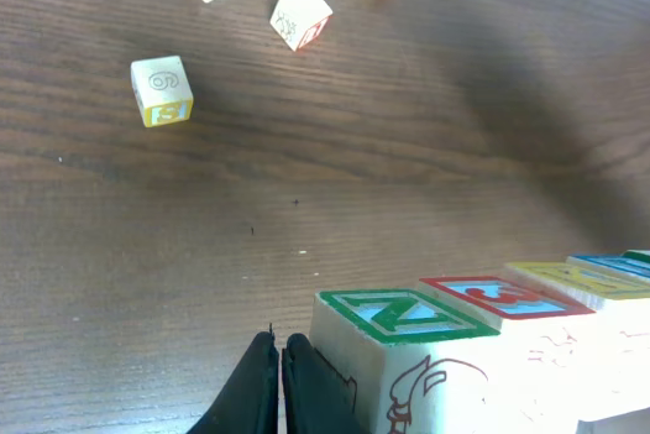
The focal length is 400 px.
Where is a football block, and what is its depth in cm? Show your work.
Location: (405, 346)
Opposite edges: (328, 361), (497, 361)
Apparent size = 497 − 328 = 169 px
Real size ≈ 3.1 cm
Distance from the camera = focal length × real size / apparent size = 400 × 3.1 / 169 = 7.3 cm
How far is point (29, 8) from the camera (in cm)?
25.6
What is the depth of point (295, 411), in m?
0.06
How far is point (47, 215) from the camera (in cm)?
23.3
